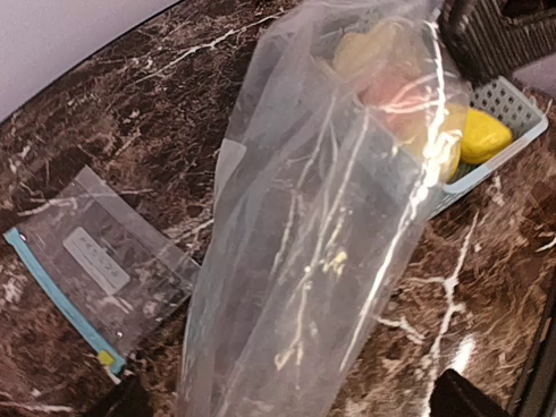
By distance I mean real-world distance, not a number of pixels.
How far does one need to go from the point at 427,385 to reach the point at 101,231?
35.1cm

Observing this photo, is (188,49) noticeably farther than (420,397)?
Yes

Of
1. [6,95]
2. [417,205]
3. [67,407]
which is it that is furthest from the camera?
[6,95]

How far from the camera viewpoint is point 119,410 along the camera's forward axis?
77mm

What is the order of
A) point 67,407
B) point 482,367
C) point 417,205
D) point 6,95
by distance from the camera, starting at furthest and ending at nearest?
point 6,95, point 482,367, point 67,407, point 417,205

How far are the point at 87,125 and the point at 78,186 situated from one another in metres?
0.098

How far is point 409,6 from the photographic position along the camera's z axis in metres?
0.073

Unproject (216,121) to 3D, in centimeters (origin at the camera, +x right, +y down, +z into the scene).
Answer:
(-7.5, -10.5, 46.2)

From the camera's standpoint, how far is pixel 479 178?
0.323 m

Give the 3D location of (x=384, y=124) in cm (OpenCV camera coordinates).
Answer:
(2.1, -1.7, 7.4)

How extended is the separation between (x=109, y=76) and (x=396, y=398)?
538 mm

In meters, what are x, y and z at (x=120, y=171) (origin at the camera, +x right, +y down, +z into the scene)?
(-0.180, -0.041, 0.420)

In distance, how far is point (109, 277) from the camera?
1.159 feet

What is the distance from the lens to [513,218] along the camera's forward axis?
40.1 centimetres

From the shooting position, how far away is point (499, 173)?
0.435 m

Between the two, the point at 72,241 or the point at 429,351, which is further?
the point at 72,241

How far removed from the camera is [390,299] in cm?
35.1

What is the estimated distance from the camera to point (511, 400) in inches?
11.56

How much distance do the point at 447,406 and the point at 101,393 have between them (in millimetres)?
310

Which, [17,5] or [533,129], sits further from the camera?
[17,5]

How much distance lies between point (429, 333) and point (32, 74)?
622 millimetres

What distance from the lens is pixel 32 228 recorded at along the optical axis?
1.230 feet

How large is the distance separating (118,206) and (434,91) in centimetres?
37.9
